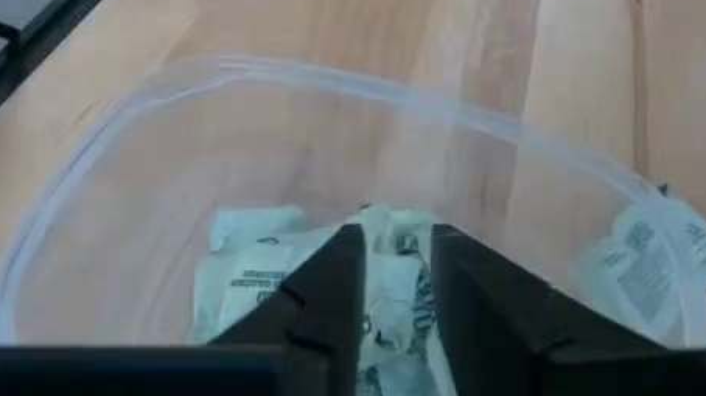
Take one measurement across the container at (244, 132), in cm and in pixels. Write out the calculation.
Real size ≈ 20.2 cm
Edges: (38, 200), (661, 202)
Size in the image = √((661 - 38)² + (202 - 200)²) = 623 px
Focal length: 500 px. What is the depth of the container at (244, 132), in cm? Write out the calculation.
Distance = focal length · real size / size in the image = 500 · 20.2 / 623 = 16.2 cm
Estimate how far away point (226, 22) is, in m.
0.210
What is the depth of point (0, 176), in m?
0.162
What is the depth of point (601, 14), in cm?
22.7
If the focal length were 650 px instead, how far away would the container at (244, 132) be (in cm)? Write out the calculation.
Distance = focal length · real size / size in the image = 650 · 20.2 / 623 = 21.1 cm
